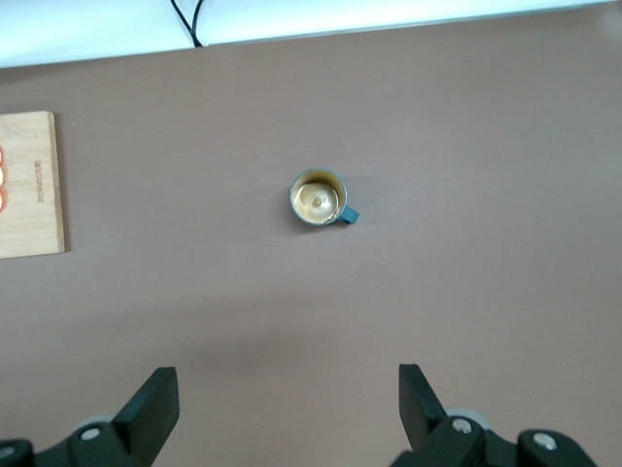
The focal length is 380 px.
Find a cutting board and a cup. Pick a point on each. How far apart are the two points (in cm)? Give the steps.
Cutting board: pixel (31, 213), depth ≈ 61.5 cm
Cup: pixel (318, 195), depth ≈ 62.6 cm
Offset in the image plane ≈ 47.5 cm
Depth offset = 62.6 - 61.5 = 1.1 cm
Distance = sqrt(offset in the image plane^2 + depth offset^2) = sqrt(47.5^2 + 1.1^2) = 47.5 cm
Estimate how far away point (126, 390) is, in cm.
62.8
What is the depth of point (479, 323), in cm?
62.6
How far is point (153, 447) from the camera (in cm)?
12.6
